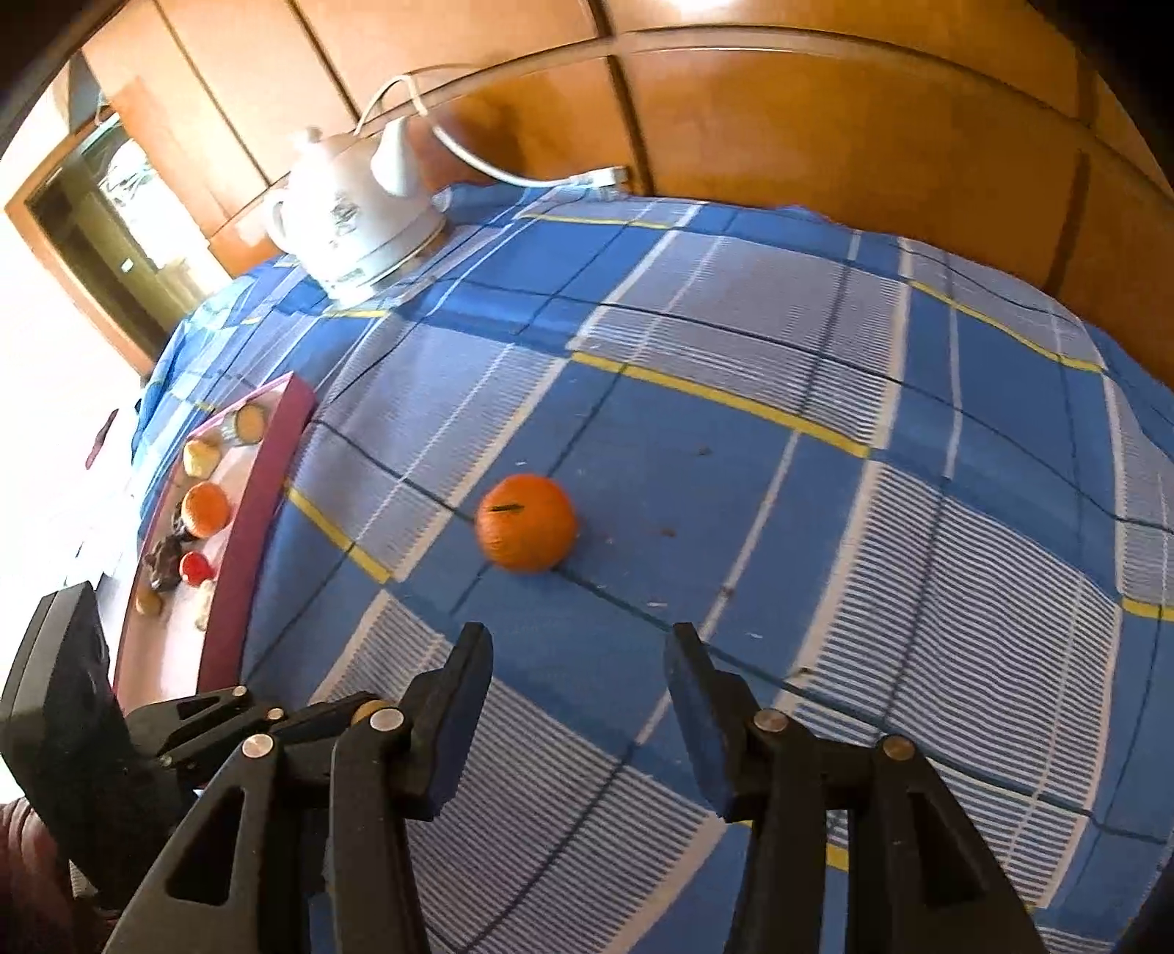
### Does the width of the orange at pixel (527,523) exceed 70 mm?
Nope.

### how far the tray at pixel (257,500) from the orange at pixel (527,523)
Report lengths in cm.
I get 20.4 cm.

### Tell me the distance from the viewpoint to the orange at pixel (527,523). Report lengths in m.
About 0.170 m from the camera.

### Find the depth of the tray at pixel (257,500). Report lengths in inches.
Somewhere near 9.5 in.

